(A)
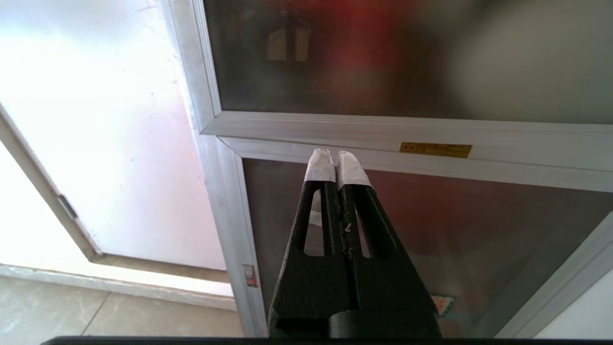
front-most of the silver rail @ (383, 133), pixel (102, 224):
The silver rail @ (383, 133)
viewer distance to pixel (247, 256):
0.615 m
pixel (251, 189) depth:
0.501 m
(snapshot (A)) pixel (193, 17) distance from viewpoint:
0.343 m
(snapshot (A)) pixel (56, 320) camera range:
1.140 m
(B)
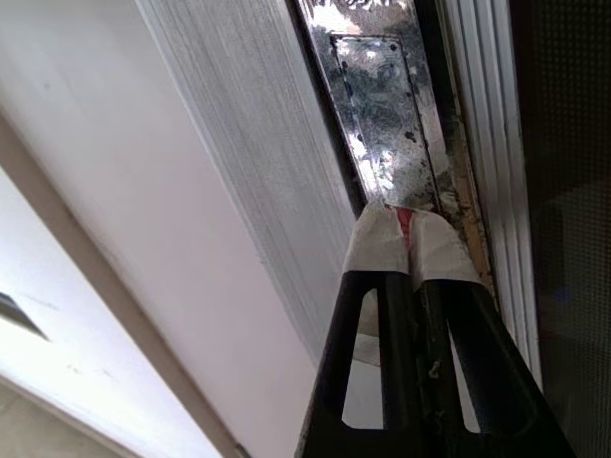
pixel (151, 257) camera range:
0.793 m
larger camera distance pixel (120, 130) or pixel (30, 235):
Pixel (30, 235)
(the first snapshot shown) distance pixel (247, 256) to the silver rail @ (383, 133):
0.371 m
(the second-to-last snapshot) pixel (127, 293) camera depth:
1.213 m
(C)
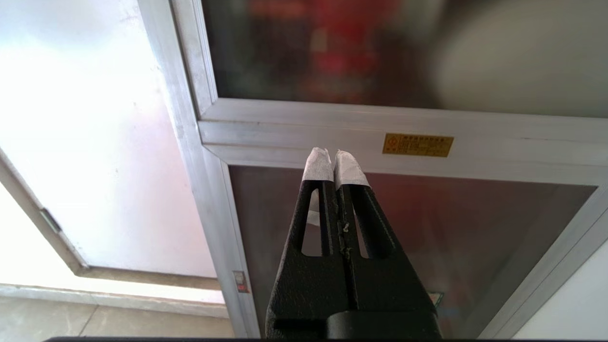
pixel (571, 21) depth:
0.338 m
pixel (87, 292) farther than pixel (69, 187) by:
0.297 m
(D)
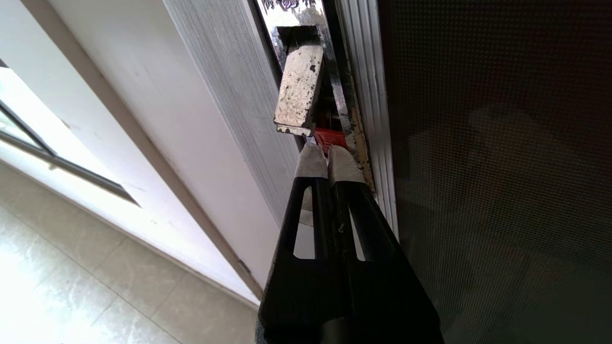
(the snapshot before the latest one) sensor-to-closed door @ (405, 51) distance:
0.370 m
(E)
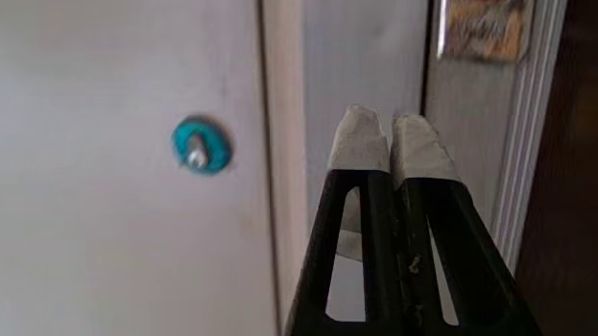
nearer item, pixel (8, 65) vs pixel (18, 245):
Pixel (8, 65)
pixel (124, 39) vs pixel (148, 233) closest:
Pixel (124, 39)
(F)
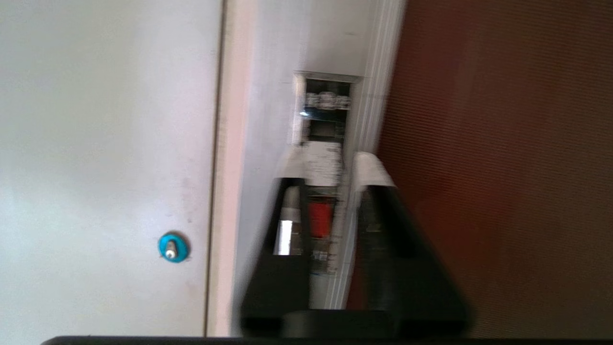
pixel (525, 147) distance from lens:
0.211 m
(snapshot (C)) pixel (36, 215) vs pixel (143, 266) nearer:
Pixel (36, 215)
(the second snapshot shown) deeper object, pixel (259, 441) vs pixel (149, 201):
Pixel (259, 441)
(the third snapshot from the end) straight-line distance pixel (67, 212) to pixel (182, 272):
1.216 m
